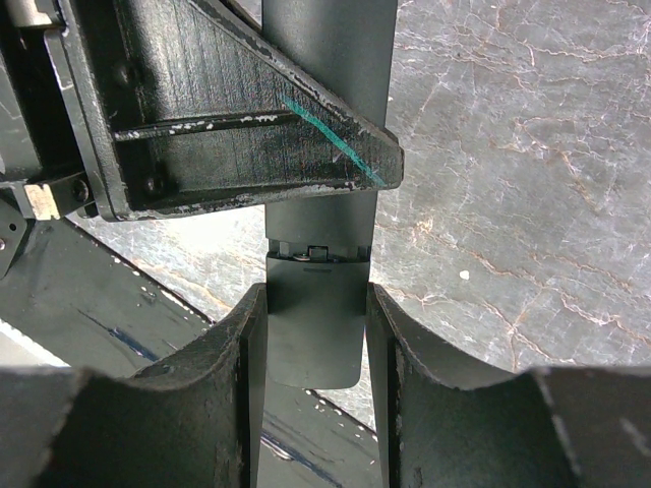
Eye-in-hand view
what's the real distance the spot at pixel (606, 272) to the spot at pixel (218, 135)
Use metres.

~0.286 m

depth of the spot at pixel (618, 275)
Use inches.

~10.9 in

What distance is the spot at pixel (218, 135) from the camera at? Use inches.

~4.5 in

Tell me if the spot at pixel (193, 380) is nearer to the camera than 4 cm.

no

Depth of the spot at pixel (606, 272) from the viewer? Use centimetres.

~27.7 cm

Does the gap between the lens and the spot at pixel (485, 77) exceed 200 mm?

yes

